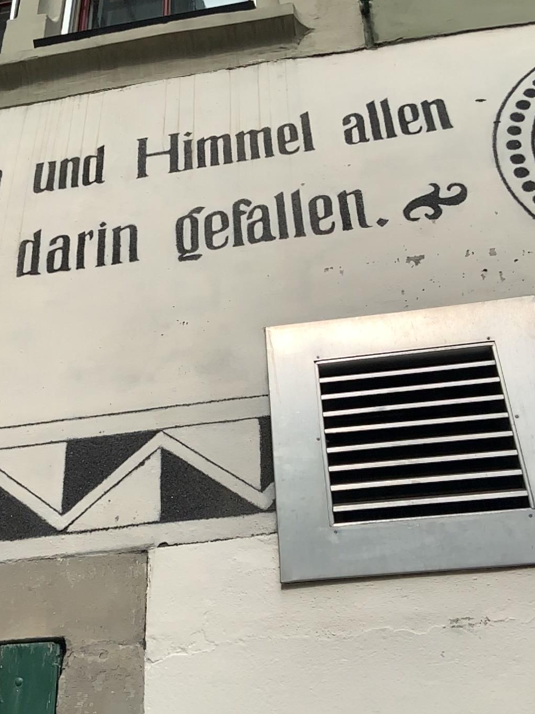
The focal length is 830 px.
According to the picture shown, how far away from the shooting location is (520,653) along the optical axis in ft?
4.50

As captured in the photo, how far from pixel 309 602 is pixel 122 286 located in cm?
85

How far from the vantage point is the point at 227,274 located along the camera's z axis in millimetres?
1886

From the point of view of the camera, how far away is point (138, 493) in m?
1.64

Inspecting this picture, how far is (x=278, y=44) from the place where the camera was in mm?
2296

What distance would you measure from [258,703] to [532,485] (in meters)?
0.61

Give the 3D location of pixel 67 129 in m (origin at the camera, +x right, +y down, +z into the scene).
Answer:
(-0.54, -0.62, 2.25)

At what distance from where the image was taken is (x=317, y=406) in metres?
1.69

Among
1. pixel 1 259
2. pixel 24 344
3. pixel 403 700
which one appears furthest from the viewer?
pixel 1 259

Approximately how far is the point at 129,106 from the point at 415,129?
0.77 meters

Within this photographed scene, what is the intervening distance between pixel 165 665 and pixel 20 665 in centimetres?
27

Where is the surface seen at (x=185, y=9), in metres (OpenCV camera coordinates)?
(-0.28, -1.19, 2.86)

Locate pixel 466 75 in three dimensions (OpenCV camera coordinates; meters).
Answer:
(0.50, -0.70, 2.12)

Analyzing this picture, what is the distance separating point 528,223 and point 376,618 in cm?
92

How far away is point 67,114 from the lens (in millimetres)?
2291

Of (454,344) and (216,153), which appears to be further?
(216,153)

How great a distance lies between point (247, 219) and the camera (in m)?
1.96

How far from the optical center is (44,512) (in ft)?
5.42

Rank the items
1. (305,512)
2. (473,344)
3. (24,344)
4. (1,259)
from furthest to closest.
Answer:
(1,259) > (24,344) > (473,344) > (305,512)

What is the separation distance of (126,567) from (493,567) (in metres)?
0.67

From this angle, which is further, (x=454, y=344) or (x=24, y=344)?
(x=24, y=344)

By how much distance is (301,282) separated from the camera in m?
1.85
